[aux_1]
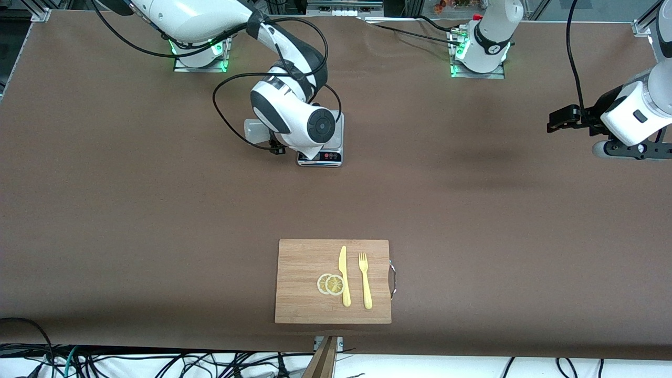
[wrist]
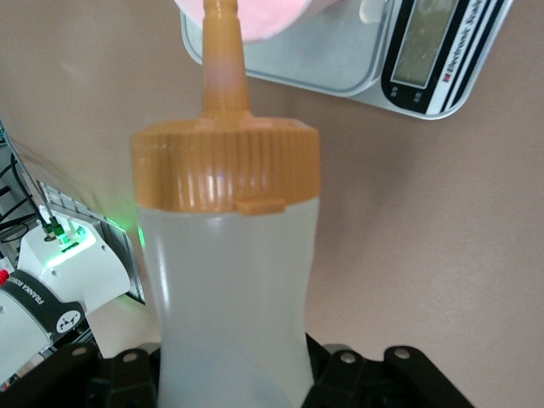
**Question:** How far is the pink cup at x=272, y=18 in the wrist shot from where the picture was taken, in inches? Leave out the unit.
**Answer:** 5

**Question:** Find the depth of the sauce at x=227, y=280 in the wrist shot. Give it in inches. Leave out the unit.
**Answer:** 3

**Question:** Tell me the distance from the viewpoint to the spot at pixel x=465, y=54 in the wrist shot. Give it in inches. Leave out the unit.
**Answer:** 7

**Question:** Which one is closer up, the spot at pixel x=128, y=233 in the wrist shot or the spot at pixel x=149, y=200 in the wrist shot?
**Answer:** spot at pixel x=149, y=200 in the wrist shot

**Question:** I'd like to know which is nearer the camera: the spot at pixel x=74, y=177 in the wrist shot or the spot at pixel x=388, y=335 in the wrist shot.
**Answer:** spot at pixel x=388, y=335 in the wrist shot

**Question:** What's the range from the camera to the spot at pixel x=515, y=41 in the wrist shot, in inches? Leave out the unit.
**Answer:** 7

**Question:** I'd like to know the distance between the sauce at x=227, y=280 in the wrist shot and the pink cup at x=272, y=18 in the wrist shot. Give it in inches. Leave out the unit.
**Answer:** 4

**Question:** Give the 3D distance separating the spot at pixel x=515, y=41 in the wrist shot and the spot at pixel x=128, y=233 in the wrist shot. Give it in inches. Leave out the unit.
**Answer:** 20

